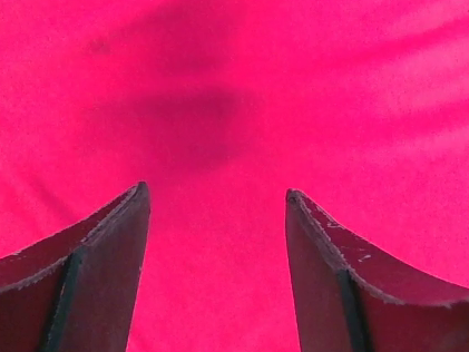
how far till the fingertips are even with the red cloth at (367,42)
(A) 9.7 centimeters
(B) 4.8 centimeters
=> A
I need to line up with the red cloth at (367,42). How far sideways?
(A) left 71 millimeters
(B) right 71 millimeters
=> B
